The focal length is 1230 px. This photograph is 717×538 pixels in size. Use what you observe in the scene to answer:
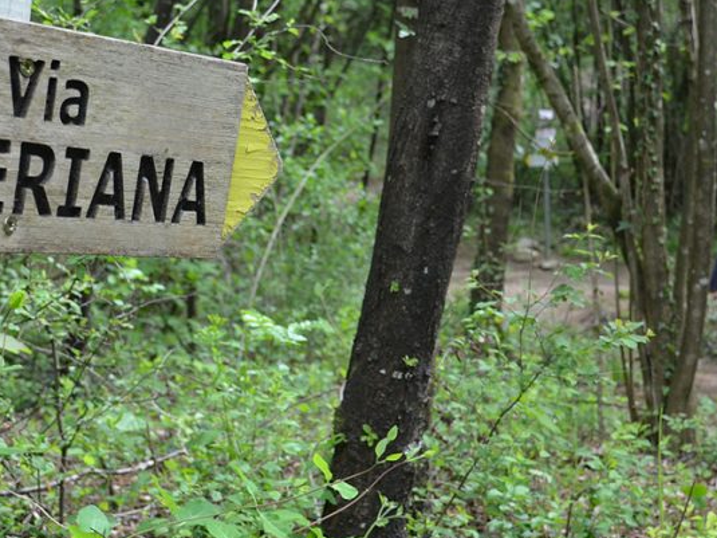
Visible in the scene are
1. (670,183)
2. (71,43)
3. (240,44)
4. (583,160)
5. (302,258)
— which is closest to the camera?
(71,43)

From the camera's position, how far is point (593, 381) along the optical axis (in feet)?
17.8

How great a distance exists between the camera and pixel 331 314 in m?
8.40

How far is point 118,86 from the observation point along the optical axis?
1.97 meters

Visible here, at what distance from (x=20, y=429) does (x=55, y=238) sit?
2839mm

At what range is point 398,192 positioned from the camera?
366 cm

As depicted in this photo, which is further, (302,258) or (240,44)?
(302,258)

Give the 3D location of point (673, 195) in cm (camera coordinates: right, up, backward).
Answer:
(554, 130, -2166)

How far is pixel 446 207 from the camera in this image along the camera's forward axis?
3.64 m

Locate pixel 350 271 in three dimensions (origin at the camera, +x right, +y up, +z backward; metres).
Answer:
(-0.07, -0.02, -10.15)

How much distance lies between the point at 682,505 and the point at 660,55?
2.82 m

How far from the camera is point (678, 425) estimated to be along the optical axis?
221 inches

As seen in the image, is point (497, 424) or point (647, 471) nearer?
point (497, 424)

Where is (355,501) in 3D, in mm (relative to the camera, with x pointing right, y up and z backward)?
(-8, -691, -3651)

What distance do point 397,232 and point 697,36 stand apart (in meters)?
4.13

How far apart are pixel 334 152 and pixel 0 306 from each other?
6.12m

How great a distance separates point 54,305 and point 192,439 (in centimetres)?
100

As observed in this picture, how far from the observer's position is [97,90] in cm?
194

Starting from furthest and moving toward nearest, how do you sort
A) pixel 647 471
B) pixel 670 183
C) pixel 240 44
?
pixel 670 183 → pixel 647 471 → pixel 240 44

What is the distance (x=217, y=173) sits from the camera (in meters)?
2.16

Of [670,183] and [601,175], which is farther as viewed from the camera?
[670,183]

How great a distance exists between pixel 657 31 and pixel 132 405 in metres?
3.82

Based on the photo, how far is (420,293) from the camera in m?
3.65
